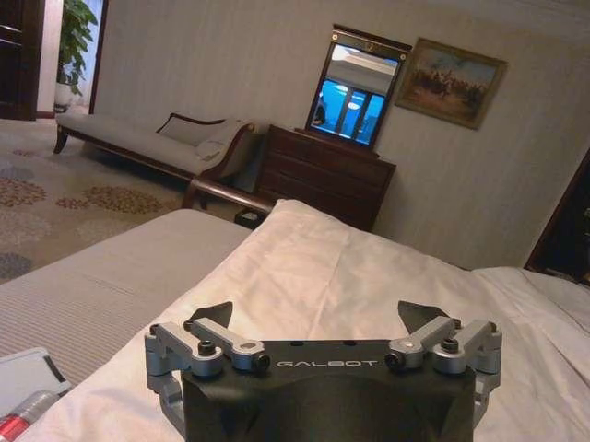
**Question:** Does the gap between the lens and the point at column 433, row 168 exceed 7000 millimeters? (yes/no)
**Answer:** no

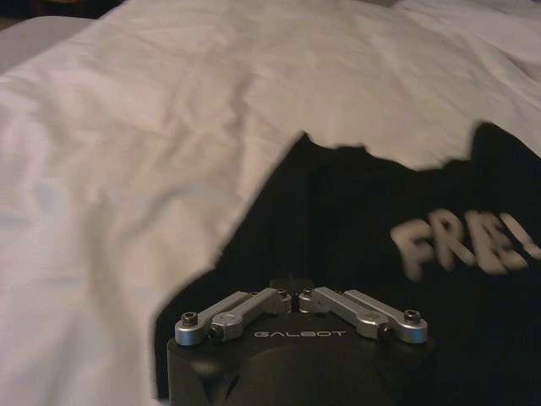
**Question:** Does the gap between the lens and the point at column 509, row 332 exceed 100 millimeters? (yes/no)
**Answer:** yes

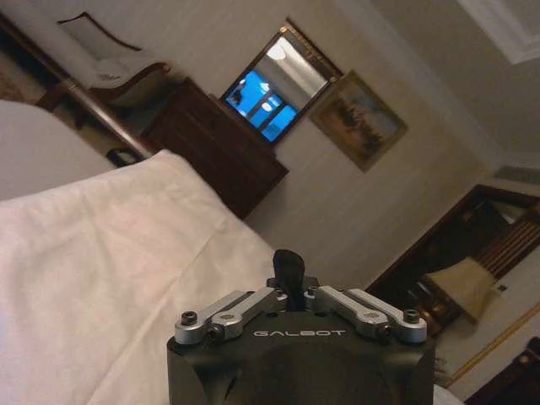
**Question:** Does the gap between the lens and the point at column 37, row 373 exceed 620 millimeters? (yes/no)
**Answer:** no

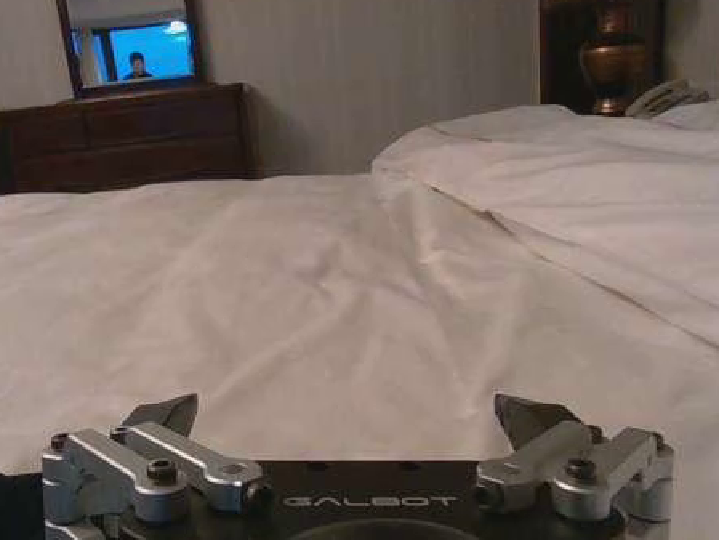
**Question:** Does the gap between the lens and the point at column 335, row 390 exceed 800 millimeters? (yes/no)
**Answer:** no

